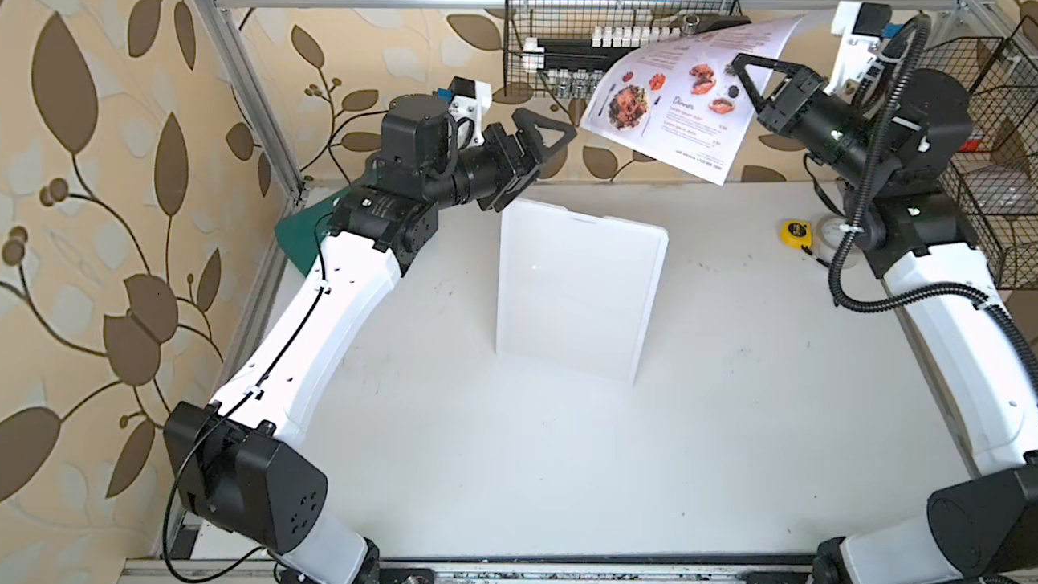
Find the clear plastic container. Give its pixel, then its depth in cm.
(995, 192), 73.9 cm
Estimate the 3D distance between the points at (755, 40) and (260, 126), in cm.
90.2
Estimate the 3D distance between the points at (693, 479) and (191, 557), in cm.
70.1
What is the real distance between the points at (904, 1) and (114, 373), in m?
1.255
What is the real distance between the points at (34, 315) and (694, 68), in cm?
78.0
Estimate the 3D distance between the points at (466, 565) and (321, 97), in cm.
83.1
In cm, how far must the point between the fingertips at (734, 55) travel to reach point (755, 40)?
2.7
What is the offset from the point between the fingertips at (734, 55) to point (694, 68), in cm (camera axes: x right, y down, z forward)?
-3.6, 0.4, 3.5
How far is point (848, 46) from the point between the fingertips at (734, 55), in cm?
11.3
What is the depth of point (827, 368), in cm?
90.8
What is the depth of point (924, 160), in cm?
50.6
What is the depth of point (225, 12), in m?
0.970
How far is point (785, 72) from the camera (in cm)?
60.3
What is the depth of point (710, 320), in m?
1.079
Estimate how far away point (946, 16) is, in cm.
94.5
